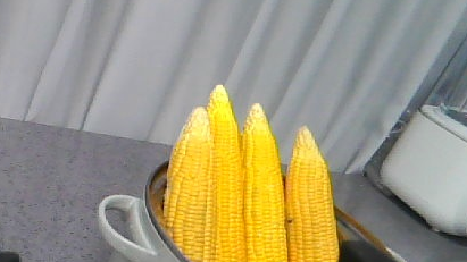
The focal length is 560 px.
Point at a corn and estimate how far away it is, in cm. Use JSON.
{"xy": [309, 195], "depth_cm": 51.4}
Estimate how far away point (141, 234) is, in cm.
42.3
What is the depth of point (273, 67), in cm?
89.1
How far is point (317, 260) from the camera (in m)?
0.499
